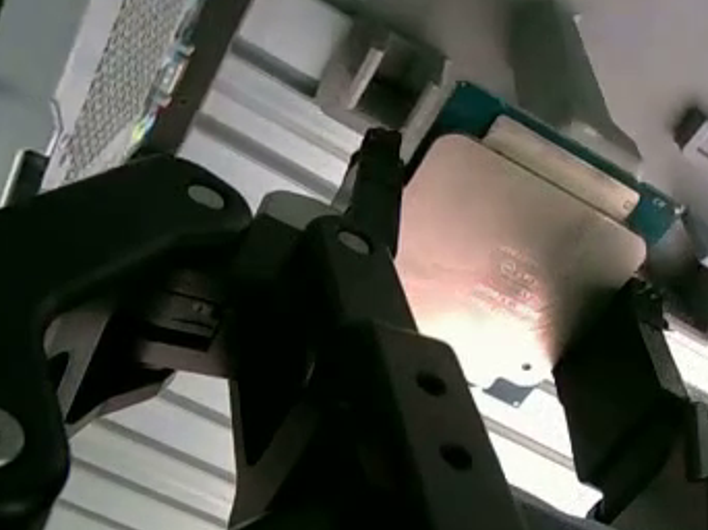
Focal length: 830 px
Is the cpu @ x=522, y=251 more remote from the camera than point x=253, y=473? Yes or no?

yes

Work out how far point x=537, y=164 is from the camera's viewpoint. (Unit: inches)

5.3 inches

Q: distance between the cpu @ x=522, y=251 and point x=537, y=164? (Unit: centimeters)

1.5 centimeters

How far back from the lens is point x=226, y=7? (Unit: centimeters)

33.6 centimeters

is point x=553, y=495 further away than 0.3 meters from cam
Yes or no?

yes

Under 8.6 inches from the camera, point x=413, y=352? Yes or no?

yes

